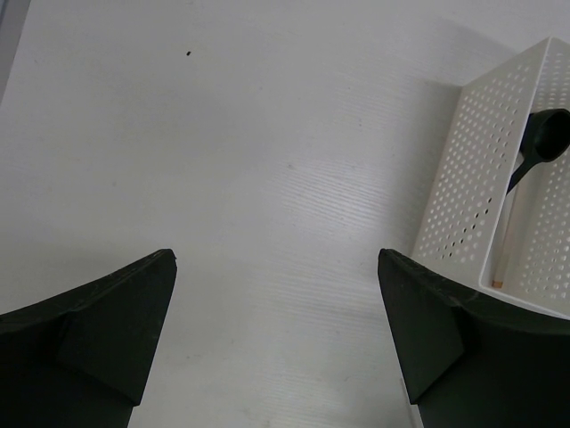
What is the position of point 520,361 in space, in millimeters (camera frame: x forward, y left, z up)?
(58, -39, -24)

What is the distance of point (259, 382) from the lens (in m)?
0.317

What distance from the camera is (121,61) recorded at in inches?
11.91

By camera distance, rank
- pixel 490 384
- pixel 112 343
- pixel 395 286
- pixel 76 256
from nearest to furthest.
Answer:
pixel 490 384
pixel 112 343
pixel 395 286
pixel 76 256

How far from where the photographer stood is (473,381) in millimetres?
73

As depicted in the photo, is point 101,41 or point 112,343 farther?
point 101,41

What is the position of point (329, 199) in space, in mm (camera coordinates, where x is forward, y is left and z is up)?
(331, -40, 19)

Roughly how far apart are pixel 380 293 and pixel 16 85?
37.0cm

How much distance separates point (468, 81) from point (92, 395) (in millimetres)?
406

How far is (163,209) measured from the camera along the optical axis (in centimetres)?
30.6

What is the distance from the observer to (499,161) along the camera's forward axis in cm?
26.6

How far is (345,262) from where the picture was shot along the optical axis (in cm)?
33.3

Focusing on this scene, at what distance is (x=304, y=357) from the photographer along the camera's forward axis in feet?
1.065

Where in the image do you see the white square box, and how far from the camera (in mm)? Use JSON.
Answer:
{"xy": [463, 178], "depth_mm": 302}

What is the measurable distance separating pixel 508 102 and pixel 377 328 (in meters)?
0.227

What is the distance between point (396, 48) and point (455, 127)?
0.098 m

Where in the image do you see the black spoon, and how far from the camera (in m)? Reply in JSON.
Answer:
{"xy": [545, 134], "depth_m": 0.320}

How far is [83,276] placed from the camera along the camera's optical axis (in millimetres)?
294

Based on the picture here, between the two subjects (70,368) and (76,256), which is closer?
(70,368)
